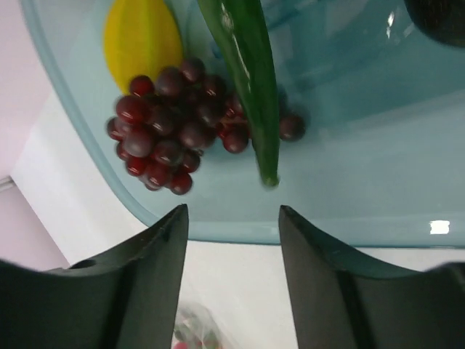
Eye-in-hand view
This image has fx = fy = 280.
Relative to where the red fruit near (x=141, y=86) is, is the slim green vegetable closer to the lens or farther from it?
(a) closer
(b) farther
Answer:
a
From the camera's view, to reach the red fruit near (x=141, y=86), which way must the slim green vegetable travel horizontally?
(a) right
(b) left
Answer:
b
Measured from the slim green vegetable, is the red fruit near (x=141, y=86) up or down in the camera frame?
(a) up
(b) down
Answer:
b
